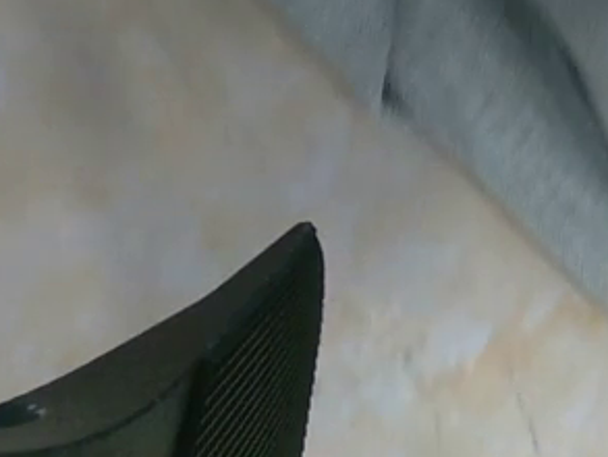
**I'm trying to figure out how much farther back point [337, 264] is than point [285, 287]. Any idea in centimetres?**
7.0 centimeters

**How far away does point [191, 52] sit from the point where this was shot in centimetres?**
17.6 centimeters

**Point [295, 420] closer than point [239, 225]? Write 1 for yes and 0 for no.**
1

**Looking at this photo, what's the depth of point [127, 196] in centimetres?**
17.4 centimeters

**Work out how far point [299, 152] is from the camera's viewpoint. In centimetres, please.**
18.6 centimeters

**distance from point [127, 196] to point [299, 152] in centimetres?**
3.5 centimeters

